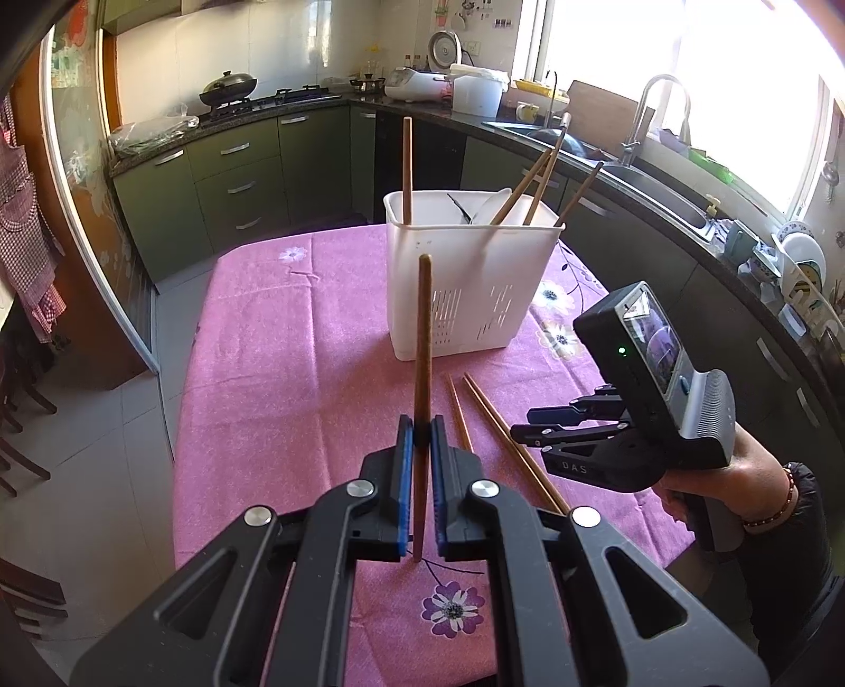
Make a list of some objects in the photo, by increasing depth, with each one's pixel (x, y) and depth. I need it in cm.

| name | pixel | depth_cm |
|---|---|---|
| white plastic basket | [486, 278] | 26.2 |
| stainless steel sink | [669, 204] | 77.7 |
| silver faucet | [631, 147] | 78.0 |
| stainless steel sink | [573, 146] | 85.4 |
| wooden cutting board | [602, 118] | 89.9 |
| white plastic bucket | [477, 91] | 97.0 |
| white rice cooker | [407, 84] | 109.6 |
| gas stove | [226, 111] | 113.9 |

